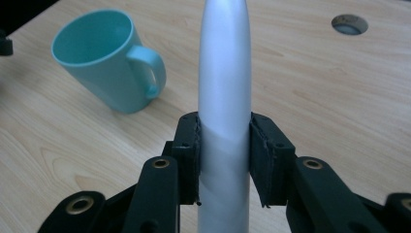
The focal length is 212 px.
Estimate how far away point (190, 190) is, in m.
0.078
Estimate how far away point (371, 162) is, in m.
0.216
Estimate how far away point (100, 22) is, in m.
0.242
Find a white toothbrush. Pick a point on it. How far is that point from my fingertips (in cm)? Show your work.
Where the fingertips would meet: pixel (221, 128), depth ≈ 11.2 cm
White toothbrush: pixel (223, 97), depth ≈ 9.0 cm
Forward = object depth − fingertip depth = 9.0 − 11.2 = -2.2 cm
Right of the fingertips ≈ -0.1 cm
Down from the fingertips ≈ -1.4 cm
Straight-line distance = √(forward² + right² + down²) = √((-2.2)² + (-0.1)² + (-1.4)²) = 2.6 cm
